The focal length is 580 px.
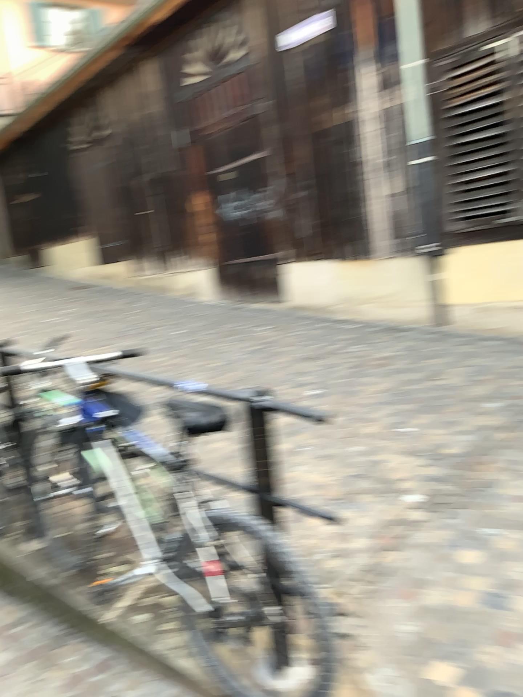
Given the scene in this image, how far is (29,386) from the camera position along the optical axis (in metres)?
2.69

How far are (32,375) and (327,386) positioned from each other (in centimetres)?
272

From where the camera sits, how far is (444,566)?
2.44 meters

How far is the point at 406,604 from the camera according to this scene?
2238 millimetres

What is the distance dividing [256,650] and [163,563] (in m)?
0.42

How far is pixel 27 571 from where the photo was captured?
2.70 meters

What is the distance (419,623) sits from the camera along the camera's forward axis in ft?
6.99

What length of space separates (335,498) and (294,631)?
3.86ft

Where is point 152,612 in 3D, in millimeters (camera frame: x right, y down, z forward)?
(-411, 994, 2174)

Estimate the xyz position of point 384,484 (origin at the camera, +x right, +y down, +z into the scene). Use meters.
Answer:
(0.66, 0.75, 3.16)

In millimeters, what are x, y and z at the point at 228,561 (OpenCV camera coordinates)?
(-122, 774, 2100)

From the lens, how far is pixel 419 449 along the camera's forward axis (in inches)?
139

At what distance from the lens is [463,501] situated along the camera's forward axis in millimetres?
2914

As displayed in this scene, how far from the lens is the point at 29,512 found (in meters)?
2.81

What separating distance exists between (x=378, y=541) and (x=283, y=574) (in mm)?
909

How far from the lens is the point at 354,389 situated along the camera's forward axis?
4.76m

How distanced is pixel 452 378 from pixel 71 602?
347 cm
